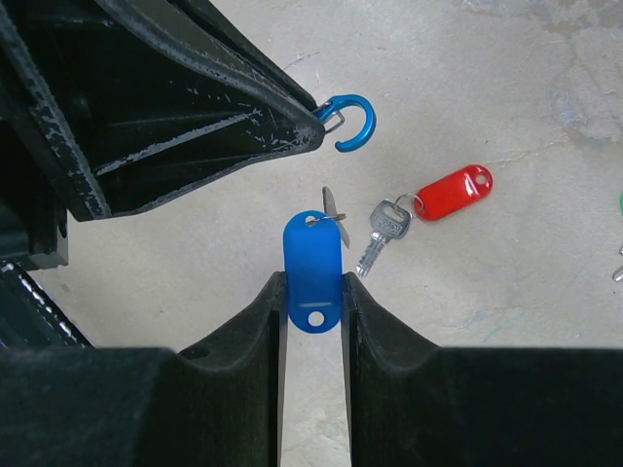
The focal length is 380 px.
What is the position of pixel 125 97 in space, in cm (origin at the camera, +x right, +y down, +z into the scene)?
(-5.0, -3.7, 9.9)

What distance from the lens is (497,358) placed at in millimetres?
34

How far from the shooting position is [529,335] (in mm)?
234

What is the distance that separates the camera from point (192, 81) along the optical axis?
3.99 inches

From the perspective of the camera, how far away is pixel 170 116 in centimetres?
10.8

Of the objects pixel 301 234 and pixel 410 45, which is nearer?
pixel 301 234

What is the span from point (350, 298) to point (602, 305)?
0.194 m

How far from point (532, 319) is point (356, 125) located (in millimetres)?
163

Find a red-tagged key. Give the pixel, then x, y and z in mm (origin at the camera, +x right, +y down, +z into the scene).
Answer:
(450, 193), at (81, -28, 234)

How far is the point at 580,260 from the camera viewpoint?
224 millimetres

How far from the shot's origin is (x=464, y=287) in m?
0.240

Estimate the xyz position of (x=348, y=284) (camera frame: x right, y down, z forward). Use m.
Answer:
(0.010, 0.015, 0.126)

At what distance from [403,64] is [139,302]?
257mm

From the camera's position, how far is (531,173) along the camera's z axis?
0.226 meters

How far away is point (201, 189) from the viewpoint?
0.277 m

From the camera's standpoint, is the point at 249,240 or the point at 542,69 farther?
the point at 249,240

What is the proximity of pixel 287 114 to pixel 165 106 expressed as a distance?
0.122ft

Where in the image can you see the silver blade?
(333,206)

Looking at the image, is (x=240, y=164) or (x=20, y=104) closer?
(x=20, y=104)
